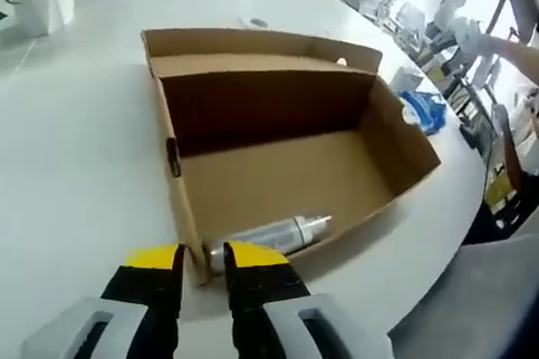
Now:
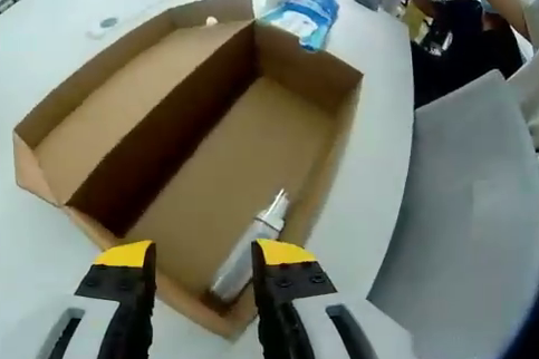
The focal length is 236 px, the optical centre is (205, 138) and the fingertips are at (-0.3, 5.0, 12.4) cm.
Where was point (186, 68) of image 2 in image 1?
[307, 66]
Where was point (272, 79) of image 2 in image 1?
[361, 136]
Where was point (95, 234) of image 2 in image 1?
[167, 122]
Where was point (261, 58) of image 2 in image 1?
[364, 113]
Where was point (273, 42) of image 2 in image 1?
[382, 102]
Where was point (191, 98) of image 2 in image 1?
[296, 94]
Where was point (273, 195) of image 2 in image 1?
[319, 215]
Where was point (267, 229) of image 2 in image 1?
[298, 233]
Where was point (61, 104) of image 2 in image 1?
[194, 43]
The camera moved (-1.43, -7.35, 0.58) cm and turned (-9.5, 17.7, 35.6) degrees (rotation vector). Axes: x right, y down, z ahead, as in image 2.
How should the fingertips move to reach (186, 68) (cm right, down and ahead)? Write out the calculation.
Match in image 1: (307, 66)
Lens distortion: too large to triangulate
Depth by eye ~ 22.2 cm
Right of the camera ~ -1.8 cm
Down from the camera ~ -6.8 cm
From the fingertips = (right, down, depth) - fingertips = (-1.8, -6.8, 22.2) - (-0.3, 5.0, 12.4) = (-1.5, -11.8, 9.8) cm
Between the fingers? no
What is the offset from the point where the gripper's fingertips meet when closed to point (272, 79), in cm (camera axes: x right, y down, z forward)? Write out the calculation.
Match in image 1: (361, 136)
Lens distortion: too large to triangulate
Depth by eye ~ 32.3 cm
Right of the camera ~ 9.7 cm
Down from the camera ~ -8.4 cm
From the fingertips = (right, down, depth) - fingertips = (9.7, -8.4, 32.3) - (-0.3, 5.0, 12.4) = (10.0, -13.4, 19.9) cm
Between the fingers? no
